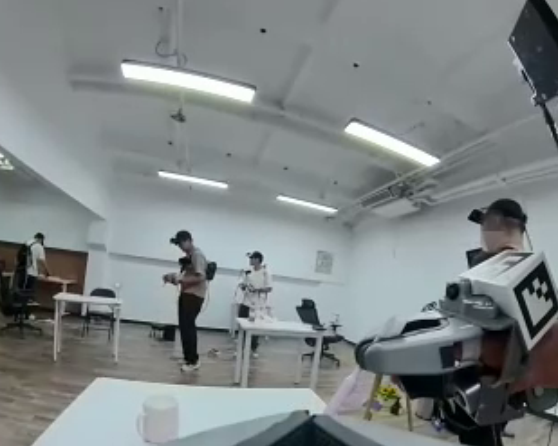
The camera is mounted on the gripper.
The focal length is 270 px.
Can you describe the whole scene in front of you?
I see a large, bright room with a wood-look floor, long ceiling lights, and several tables and office chairs. People are standing around the room, some of them at tables. On the right, close to me, is a grey mechanical device with a black-and-white square marker on it.

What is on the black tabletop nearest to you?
The nearest tabletop is white, not black, and a pale mug is standing on it.

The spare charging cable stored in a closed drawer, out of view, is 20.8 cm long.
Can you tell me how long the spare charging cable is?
The spare charging cable is 20.8 cm long.

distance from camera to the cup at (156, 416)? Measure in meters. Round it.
Approx. 0.5 meters

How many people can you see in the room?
Four people.

